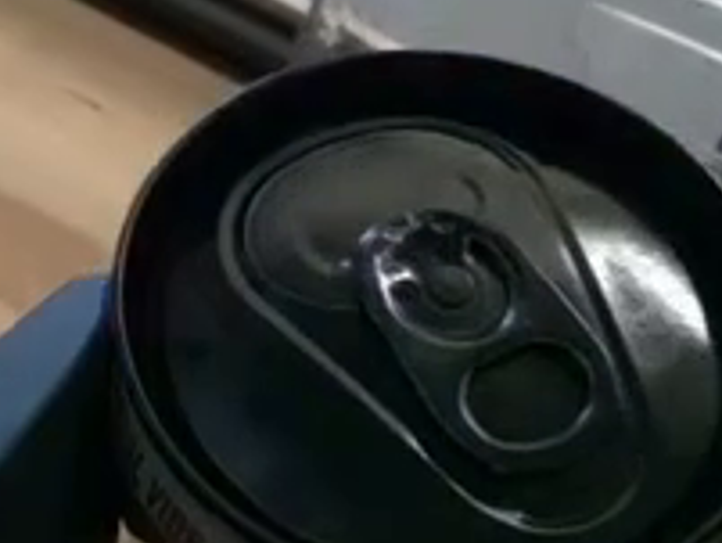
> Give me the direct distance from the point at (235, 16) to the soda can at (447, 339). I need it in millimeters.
approx. 287 millimeters
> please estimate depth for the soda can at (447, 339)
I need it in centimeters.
approx. 8.4 centimeters
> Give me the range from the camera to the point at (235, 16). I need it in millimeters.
approx. 355 millimeters
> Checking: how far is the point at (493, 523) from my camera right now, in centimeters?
approx. 7.9 centimeters
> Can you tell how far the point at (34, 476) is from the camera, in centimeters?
approx. 7.9 centimeters
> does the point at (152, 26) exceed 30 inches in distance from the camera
no
